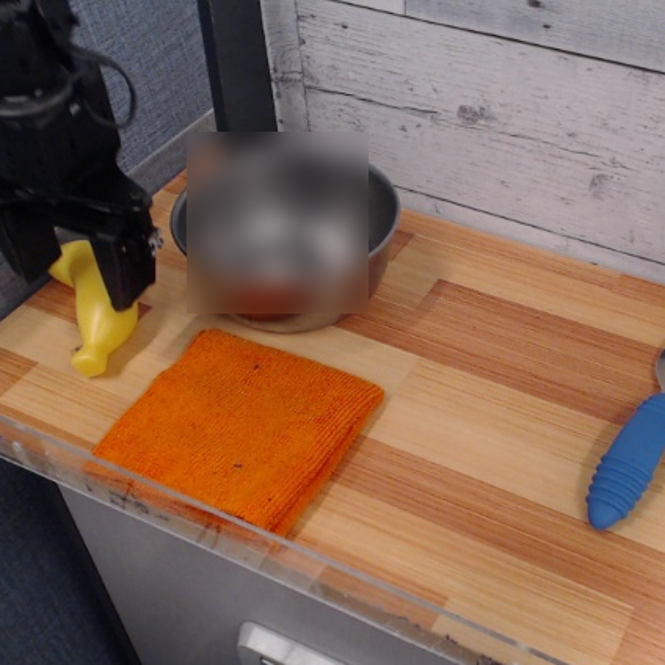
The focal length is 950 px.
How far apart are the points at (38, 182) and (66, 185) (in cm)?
1.2
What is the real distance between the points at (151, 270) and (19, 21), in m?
0.13
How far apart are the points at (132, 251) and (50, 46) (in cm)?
9.4
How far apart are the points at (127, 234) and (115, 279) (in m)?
0.03
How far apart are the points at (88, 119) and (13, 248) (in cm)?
8.2
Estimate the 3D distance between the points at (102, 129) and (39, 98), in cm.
4.5
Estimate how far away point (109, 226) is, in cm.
43.0
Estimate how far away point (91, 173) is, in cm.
43.4
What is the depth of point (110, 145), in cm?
44.5
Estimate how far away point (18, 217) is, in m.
0.46
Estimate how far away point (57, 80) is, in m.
0.40
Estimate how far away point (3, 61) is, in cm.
38.2
